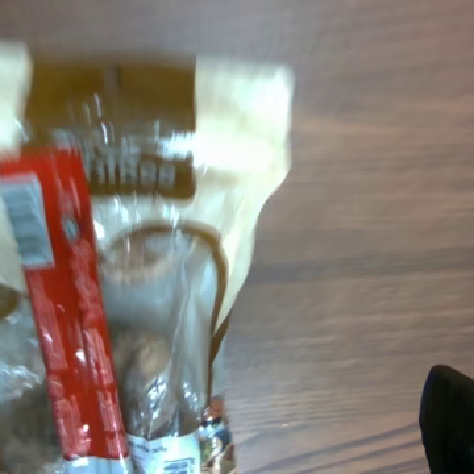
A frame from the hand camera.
Find: distance between gripper tips and the packet at 170,125.
=> 11.8 cm.
